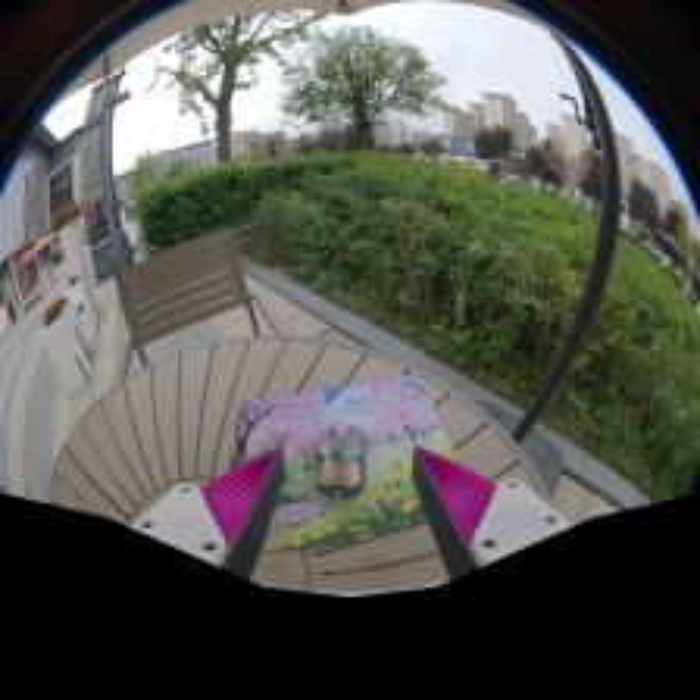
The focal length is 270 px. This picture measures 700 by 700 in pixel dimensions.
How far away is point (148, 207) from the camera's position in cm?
209.3

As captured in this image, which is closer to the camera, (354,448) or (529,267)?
(354,448)

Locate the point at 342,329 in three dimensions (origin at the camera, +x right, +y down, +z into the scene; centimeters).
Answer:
(-5.5, -12.9, 181.1)

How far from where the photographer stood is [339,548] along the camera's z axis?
8.89 inches

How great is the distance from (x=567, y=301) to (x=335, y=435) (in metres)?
1.265

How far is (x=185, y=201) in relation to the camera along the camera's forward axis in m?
2.365

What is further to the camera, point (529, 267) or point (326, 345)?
point (529, 267)

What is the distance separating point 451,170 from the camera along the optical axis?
7.937 ft

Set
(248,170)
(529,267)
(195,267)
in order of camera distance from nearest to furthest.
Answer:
(195,267), (529,267), (248,170)

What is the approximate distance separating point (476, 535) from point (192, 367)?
1.645ft

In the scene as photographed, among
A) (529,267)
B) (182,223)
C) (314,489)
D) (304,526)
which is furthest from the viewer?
(182,223)

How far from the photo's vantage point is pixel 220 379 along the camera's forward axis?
41.7 cm

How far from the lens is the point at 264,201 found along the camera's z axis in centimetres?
241.9

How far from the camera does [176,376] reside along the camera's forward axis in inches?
16.66

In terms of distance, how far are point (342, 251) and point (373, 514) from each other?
2.200m

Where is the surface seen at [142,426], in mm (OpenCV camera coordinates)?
(-339, 126, 333)

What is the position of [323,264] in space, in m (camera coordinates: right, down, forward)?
(-0.235, -0.741, 2.302)

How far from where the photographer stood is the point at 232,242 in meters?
0.868

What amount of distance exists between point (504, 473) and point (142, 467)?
1.623 feet

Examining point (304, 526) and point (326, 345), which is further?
point (326, 345)

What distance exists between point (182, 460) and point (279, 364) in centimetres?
22.3

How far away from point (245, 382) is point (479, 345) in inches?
52.18

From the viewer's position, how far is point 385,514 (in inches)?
9.93
